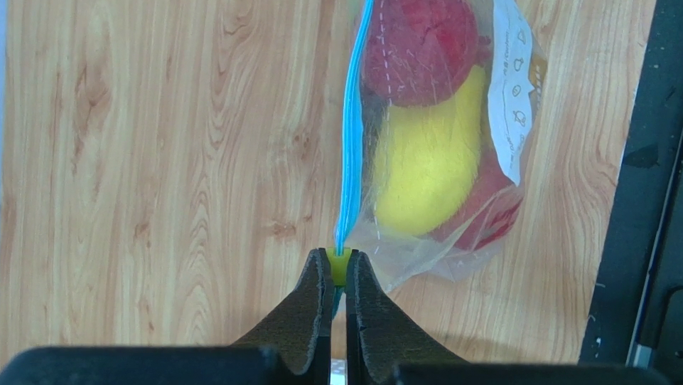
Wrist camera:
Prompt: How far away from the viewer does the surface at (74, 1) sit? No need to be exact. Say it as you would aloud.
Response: fifty-four centimetres

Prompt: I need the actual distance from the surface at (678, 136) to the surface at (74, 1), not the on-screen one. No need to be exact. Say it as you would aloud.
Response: sixty-three centimetres

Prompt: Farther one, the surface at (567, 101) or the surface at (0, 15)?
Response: the surface at (0, 15)

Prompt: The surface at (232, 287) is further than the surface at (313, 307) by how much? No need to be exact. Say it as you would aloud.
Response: thirty-nine centimetres

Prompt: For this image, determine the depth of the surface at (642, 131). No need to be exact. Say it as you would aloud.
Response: thirty-six centimetres

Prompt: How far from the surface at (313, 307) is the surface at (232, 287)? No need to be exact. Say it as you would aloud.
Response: forty-one centimetres

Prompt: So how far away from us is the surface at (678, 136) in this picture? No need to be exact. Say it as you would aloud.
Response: thirty-five centimetres

